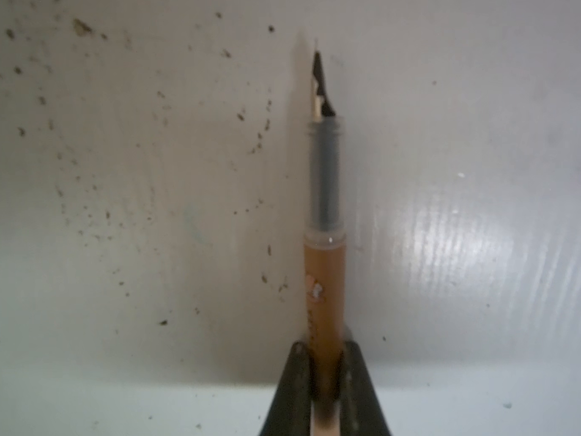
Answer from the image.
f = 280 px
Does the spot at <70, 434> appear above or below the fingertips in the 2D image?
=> In the 2D image, the spot at <70, 434> is below the fingertips.
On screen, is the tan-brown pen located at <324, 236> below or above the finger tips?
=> The tan-brown pen located at <324, 236> appears above the finger tips in the 2D image.
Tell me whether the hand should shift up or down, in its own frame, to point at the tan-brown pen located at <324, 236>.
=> Move up.
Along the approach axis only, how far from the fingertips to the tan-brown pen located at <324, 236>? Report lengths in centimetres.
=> About 0.6 cm along the axis.
